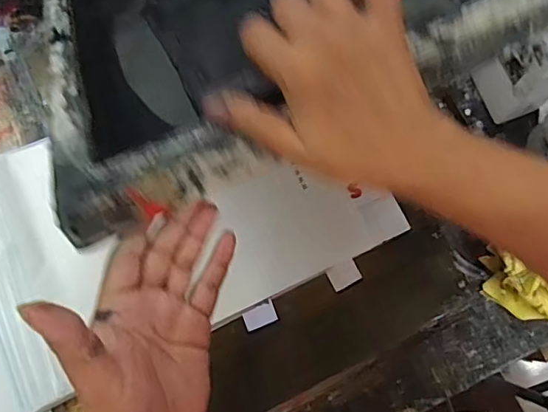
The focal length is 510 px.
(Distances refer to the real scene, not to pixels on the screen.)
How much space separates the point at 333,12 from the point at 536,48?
277 mm

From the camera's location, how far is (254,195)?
633 mm

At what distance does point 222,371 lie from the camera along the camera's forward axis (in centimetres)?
84.5

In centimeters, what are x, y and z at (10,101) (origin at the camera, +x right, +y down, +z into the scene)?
(-35.2, -14.2, 69.6)

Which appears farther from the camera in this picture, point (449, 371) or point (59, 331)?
point (449, 371)

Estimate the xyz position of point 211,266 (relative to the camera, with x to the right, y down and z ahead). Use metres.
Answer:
(-0.044, 0.043, 0.373)

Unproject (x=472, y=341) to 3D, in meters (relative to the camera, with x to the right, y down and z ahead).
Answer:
(0.239, 0.161, 0.612)

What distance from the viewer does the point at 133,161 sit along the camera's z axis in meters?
0.338

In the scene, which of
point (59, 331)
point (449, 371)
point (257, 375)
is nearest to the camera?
point (59, 331)

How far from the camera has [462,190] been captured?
1.003 feet

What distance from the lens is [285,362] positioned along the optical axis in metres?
0.861

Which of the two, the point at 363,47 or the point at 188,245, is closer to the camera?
the point at 363,47

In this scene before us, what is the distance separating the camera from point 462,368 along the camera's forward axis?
60.8 centimetres

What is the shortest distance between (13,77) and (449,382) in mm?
685

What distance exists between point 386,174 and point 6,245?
502mm

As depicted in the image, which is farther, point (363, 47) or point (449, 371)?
point (449, 371)

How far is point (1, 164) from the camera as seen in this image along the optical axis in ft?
2.117

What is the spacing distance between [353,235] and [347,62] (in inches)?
14.38

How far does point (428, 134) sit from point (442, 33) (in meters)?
0.085

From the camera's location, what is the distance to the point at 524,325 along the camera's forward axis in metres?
0.611

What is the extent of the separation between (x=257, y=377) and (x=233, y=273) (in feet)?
0.985

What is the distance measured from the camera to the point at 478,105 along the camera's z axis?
63.8 cm

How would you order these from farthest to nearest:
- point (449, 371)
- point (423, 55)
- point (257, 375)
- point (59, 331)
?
point (257, 375) → point (449, 371) → point (423, 55) → point (59, 331)
